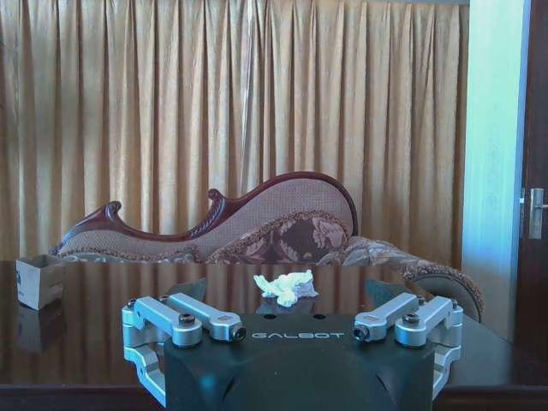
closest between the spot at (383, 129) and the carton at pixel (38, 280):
the carton at pixel (38, 280)
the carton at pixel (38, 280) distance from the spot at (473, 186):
2.17 m
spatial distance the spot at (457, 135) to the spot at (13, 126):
3.15 m
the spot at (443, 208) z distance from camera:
2.46 m
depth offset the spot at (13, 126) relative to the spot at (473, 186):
0.31 m
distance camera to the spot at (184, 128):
2.36 m
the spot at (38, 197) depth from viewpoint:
2.34 m
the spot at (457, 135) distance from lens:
2.43 m
